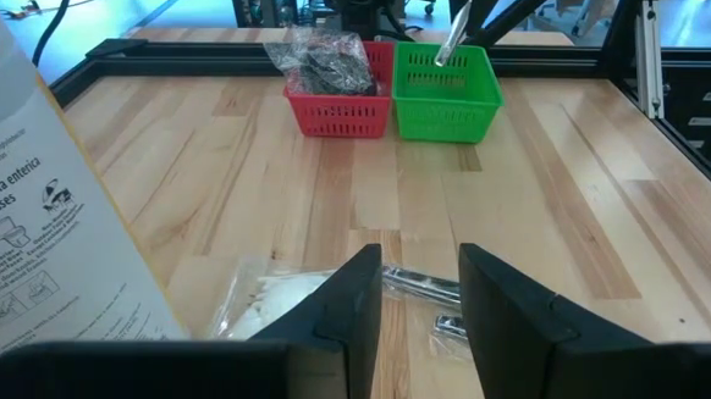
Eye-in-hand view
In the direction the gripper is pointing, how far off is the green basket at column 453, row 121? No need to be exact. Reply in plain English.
32 cm or so.
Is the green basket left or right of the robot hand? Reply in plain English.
For the green basket, it's right.
